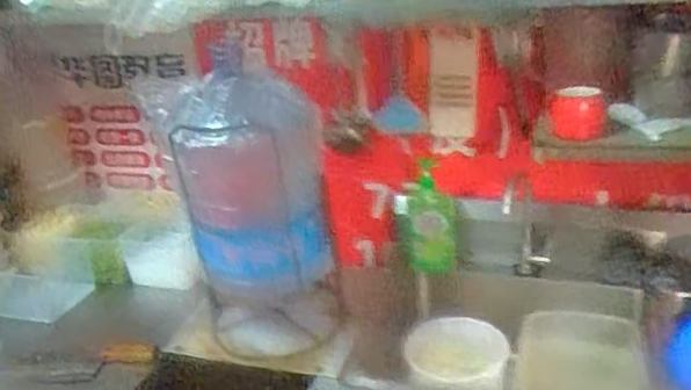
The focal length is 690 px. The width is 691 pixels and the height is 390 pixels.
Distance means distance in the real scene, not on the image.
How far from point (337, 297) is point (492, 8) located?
25.00 inches

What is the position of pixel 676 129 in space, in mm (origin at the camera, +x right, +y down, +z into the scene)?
(593, -117, 1229)

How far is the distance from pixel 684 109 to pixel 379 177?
660 millimetres

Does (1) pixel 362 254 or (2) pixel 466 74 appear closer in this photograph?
(2) pixel 466 74

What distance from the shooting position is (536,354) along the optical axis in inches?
59.15

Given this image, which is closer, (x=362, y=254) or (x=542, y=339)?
(x=542, y=339)

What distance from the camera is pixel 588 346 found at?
1437mm

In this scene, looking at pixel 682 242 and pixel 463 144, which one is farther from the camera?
pixel 463 144

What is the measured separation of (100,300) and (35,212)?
275mm

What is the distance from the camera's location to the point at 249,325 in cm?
142.0

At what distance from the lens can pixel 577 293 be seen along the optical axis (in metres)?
1.458

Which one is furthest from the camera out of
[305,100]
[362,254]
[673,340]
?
[362,254]

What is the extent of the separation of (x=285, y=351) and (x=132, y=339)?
1.062ft

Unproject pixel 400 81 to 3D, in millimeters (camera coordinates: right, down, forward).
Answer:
(123, -252, 1531)

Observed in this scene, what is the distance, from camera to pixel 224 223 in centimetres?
123.0

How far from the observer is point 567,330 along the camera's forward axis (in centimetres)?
147.1

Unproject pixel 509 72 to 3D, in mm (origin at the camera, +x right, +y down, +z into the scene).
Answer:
(328, -245, 1372)

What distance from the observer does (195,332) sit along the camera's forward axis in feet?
4.594

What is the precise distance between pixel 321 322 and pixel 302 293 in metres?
0.087

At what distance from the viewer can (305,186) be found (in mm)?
1309

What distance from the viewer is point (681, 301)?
56.01 inches

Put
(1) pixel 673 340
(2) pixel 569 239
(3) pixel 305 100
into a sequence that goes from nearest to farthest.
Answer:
(3) pixel 305 100
(1) pixel 673 340
(2) pixel 569 239

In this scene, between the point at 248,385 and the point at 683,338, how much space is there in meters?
0.834
